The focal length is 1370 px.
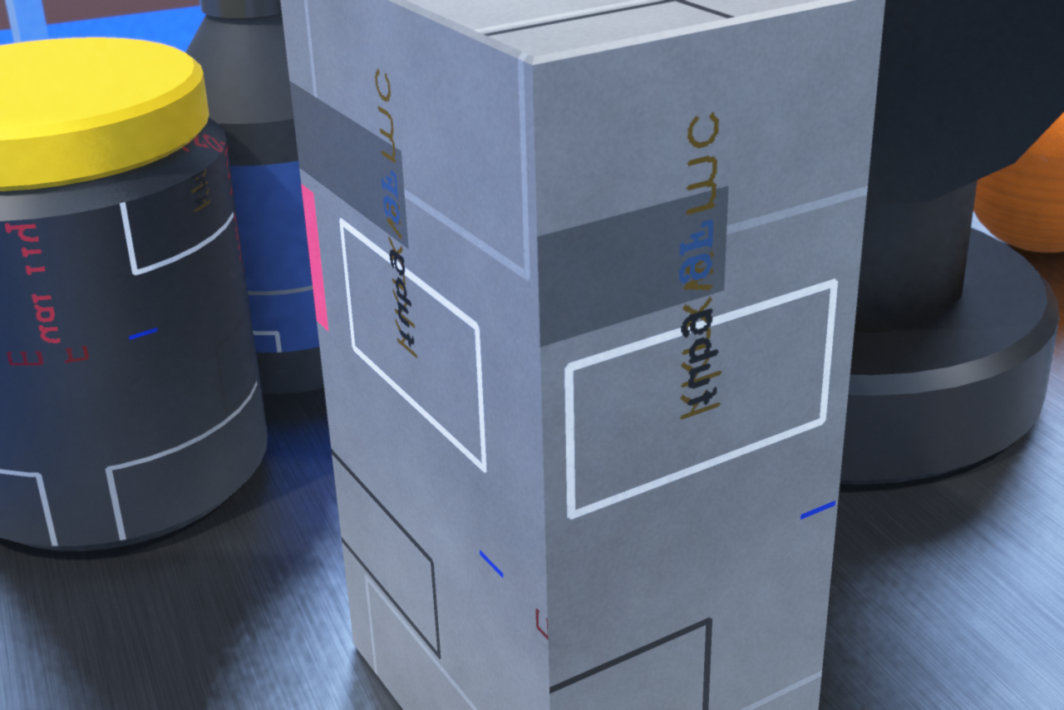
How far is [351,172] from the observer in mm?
248

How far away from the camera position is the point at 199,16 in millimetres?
4342

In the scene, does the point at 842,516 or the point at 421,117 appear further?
the point at 842,516

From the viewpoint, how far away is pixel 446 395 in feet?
0.78

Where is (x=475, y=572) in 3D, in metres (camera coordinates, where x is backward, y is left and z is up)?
(-0.249, 0.010, -0.039)

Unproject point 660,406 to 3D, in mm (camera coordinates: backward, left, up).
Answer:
(-220, -21, -8)

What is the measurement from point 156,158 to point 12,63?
5.9 centimetres

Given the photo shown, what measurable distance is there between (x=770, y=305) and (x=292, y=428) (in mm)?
226

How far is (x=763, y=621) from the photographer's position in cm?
25.7

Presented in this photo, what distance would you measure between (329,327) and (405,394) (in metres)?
0.04

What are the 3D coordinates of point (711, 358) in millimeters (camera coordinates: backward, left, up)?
(-222, -29, -1)

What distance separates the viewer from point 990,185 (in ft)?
1.64

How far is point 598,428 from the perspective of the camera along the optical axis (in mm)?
215

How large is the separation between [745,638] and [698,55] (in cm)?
11.4

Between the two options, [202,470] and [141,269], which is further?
[202,470]

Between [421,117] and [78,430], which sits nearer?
[421,117]

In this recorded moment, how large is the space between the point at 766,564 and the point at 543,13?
0.11m

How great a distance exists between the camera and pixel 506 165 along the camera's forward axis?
0.20 m

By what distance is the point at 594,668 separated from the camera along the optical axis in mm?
237

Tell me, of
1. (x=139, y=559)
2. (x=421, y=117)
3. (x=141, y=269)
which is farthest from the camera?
(x=139, y=559)

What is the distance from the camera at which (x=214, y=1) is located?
1.302ft

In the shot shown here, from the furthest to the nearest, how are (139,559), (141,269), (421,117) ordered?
1. (139,559)
2. (141,269)
3. (421,117)
